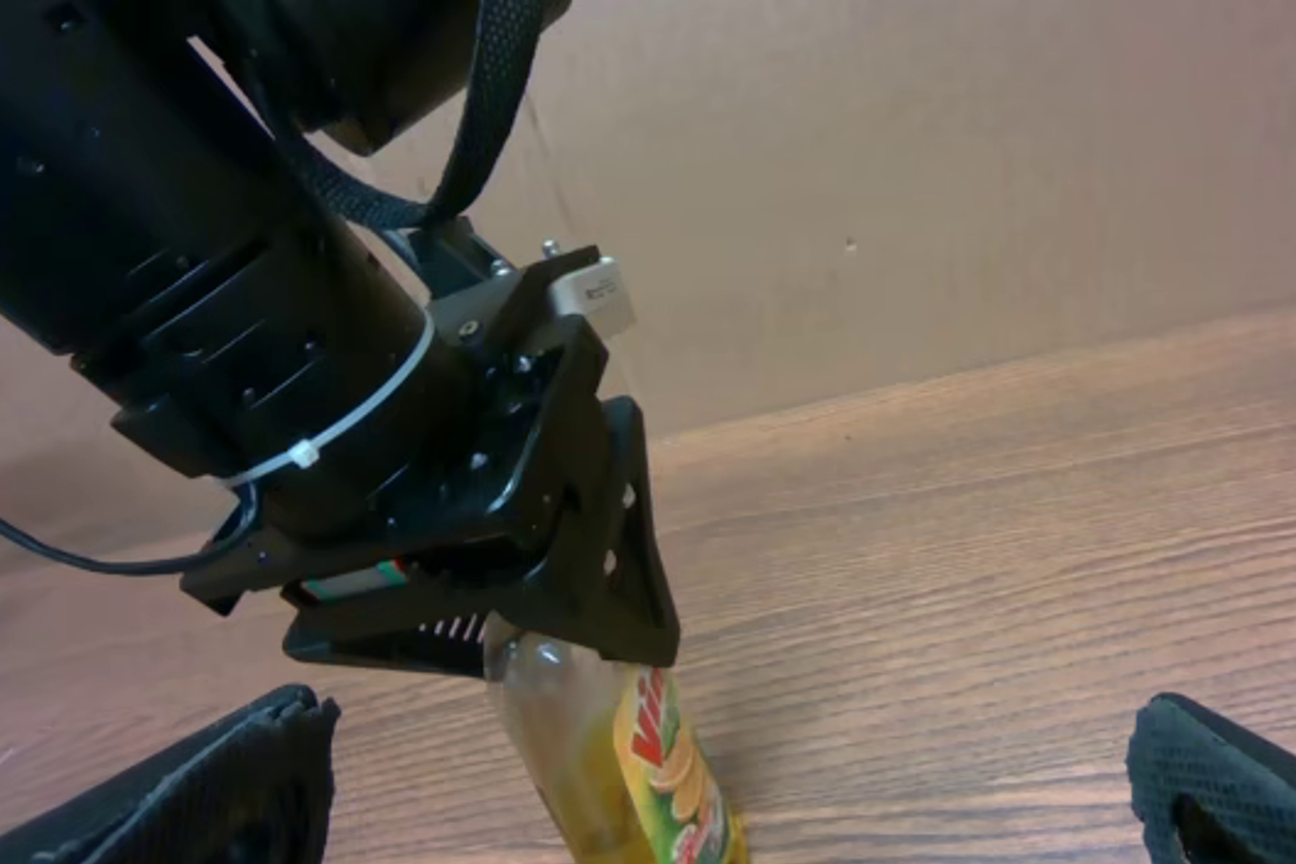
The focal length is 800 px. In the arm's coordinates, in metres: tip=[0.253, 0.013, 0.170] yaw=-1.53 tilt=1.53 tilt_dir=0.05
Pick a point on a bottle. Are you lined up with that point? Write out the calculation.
Bottle: at (646, 821)
Spot straight below the gripper: below the image
Error right in the image ≈ -0.063 m
Error up in the image ≈ 0.090 m
Image right, in the arm's axes = (cos(yaw), sin(yaw)) = (cos(-1.53), sin(-1.53)) = (0.041, -0.999)
Image up, in the arm's axes = (-sin(yaw), cos(yaw)) = (0.999, 0.041)
Move = error right · image right + error up · image up = -0.063 · (0.041, -0.999) + 0.090 · (0.999, 0.041) = (0.087, 0.067) m
Goal = tip + move = (0.253, 0.013) + (0.087, 0.067) = (0.340, 0.080) m
Length of the move = √(0.087² + 0.067²) = 0.110 m
Lined up (within 0.02 m)? 0.110 ≥ 0.02, so no
